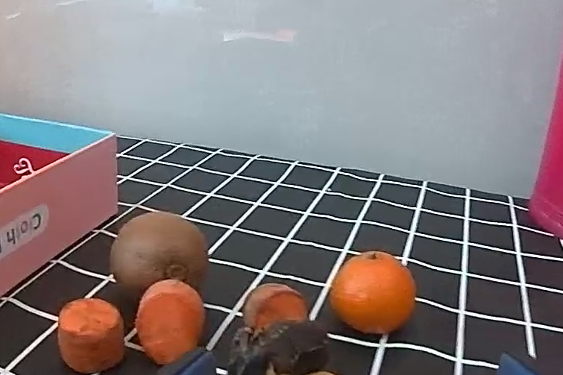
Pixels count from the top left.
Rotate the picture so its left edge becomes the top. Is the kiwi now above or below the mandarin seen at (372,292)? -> Above.
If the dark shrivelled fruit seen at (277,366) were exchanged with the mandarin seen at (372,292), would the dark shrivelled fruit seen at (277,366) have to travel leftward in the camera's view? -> No.
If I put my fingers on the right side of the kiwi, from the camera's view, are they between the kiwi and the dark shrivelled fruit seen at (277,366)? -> Yes.
